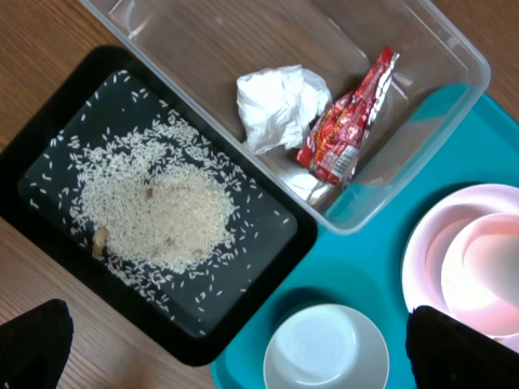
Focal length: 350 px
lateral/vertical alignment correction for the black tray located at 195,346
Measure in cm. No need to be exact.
left 5 and down 22

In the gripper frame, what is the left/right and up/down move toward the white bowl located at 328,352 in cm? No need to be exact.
right 9 and down 24

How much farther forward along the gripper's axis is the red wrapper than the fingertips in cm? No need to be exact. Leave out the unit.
26

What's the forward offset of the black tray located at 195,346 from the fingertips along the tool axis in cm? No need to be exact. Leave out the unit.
18

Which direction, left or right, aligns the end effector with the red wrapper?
right

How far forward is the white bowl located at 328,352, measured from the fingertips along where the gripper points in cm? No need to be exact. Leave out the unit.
19

